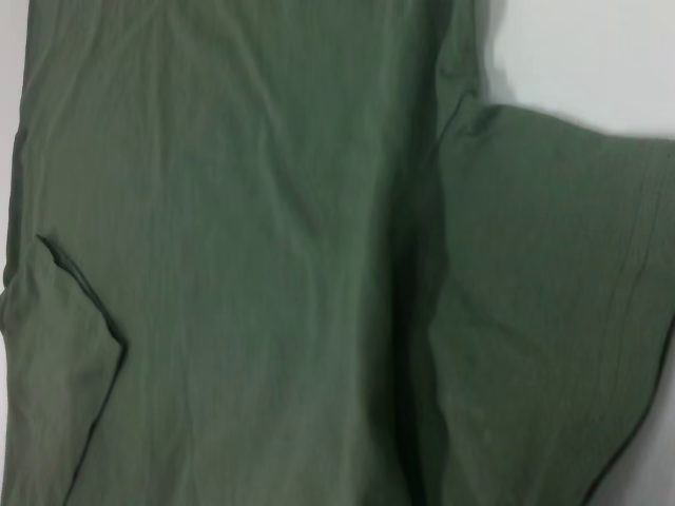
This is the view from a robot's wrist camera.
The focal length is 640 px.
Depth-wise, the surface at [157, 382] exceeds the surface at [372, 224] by 11.5 centimetres.
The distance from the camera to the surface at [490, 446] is 21.6 centimetres.
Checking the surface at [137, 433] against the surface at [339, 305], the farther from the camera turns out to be the surface at [137, 433].
